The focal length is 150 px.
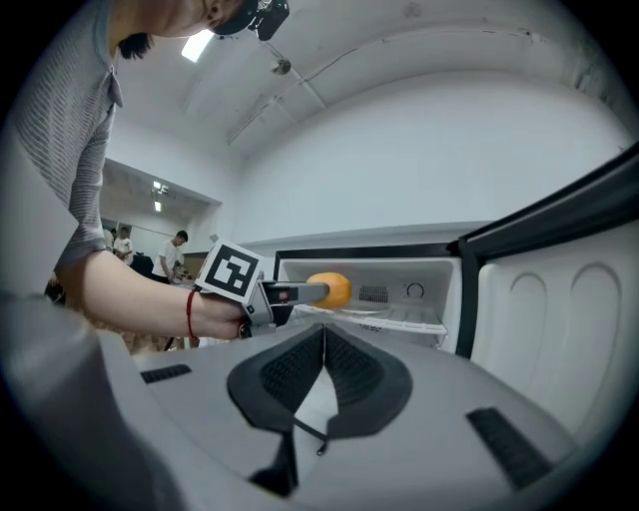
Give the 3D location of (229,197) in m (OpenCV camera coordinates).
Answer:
(-1.742, -1.043, 2.524)

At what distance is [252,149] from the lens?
8.282 ft

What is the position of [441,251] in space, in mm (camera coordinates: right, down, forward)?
(188, -1, 197)

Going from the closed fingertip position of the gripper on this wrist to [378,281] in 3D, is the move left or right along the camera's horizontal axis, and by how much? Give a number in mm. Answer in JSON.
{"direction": "right", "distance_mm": 187}

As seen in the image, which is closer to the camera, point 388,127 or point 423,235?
point 423,235

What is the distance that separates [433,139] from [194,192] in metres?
3.296

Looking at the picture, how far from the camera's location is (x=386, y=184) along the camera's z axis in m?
0.980

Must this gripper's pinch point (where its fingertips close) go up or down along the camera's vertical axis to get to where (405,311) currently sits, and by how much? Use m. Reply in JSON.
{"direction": "down", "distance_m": 0.100}

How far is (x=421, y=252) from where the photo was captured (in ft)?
0.702

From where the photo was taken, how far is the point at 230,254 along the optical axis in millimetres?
172

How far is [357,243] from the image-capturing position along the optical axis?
1.152 meters

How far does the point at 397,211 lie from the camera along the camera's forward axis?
915mm

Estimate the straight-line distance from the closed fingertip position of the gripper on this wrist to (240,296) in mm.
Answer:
106

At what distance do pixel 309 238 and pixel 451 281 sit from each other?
1229 millimetres

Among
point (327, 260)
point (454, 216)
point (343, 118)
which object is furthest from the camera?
point (343, 118)

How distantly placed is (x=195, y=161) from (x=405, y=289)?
3.459 m

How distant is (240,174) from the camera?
8.847 feet

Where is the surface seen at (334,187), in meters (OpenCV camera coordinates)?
(0.124, -0.558, 1.237)

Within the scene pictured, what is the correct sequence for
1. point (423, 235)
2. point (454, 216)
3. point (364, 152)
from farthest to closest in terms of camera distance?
point (364, 152)
point (423, 235)
point (454, 216)

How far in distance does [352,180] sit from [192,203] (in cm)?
426.8

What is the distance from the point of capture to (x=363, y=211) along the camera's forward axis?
105.1 centimetres

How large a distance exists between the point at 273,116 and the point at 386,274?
9.064 ft

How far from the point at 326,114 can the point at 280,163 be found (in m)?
0.904

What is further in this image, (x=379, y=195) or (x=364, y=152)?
(x=364, y=152)

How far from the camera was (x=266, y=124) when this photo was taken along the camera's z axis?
1.975m

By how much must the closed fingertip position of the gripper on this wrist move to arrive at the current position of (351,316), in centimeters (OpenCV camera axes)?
(7.1, 8.1, 18.6)

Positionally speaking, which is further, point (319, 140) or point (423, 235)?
point (319, 140)
